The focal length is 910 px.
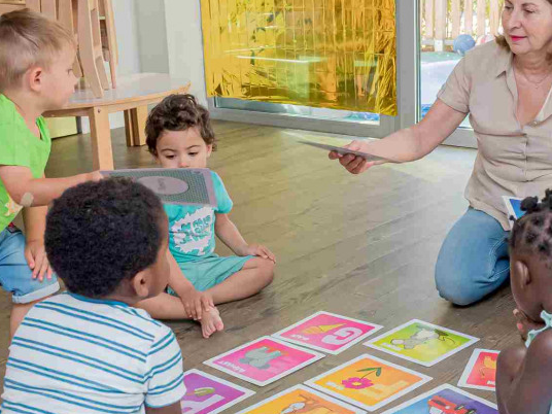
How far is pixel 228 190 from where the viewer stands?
4372mm

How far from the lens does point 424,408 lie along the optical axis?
81.3 inches

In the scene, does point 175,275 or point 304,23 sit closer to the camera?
point 175,275

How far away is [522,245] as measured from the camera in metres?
1.53

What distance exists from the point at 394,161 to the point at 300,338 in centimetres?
60

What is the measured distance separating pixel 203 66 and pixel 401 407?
181 inches

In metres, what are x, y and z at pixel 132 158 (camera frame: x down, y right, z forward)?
(-0.27, -0.78, 5.17)

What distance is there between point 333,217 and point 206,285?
106 cm

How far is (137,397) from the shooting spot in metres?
1.46

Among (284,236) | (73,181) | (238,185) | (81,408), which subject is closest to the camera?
(81,408)

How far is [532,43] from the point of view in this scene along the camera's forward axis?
8.40ft

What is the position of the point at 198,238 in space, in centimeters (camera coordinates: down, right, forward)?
(10, -24, 292)

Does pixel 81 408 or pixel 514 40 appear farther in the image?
pixel 514 40

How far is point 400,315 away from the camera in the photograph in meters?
2.67

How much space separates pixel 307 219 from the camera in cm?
378

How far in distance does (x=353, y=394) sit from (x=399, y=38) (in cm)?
346

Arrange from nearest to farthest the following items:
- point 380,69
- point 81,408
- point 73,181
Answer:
point 81,408, point 73,181, point 380,69

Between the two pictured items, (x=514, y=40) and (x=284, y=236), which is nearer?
(x=514, y=40)

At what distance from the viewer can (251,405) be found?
215cm

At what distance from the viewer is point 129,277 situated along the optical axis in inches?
58.1

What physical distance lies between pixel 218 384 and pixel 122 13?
4283mm

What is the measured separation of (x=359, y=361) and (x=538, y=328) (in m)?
0.79

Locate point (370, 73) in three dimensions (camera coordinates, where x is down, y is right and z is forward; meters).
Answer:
(-0.80, 0.57, 5.47)
